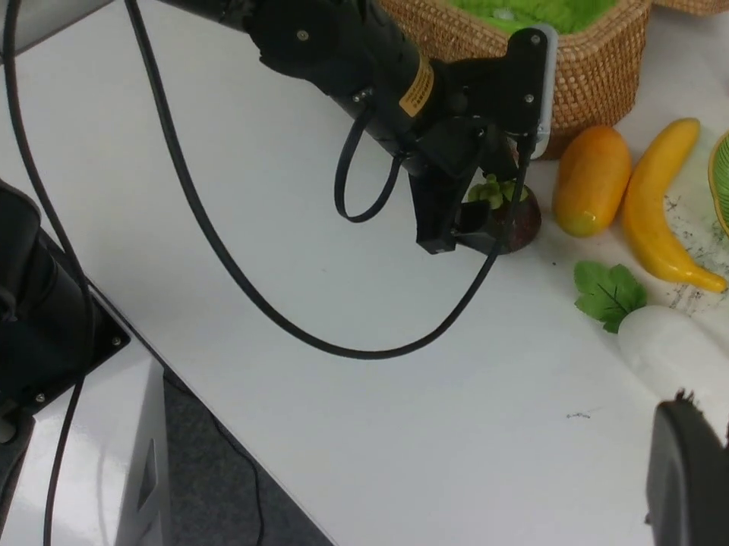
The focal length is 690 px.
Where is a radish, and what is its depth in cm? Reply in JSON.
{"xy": [674, 357], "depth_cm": 47.4}
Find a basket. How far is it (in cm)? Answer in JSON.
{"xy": [600, 51], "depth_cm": 55.7}
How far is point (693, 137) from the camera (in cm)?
62.2
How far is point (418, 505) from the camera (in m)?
0.479
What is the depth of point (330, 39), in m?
0.360
